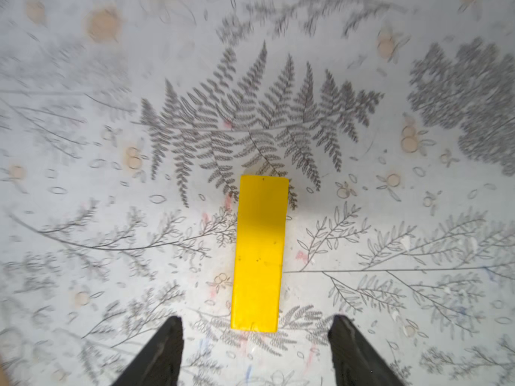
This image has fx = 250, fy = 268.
1. Give an estimate of the overall length of the long yellow block located at (264, 191). Reply in plain English.
It comes to about 0.089 meters.
2. The long yellow block located at (264, 191) less wide than 0.06 meters? Yes or no?
yes
3. Estimate the distance between the camera and the long yellow block located at (264, 191). Reply in plain English.
Estimated at 0.152 meters.
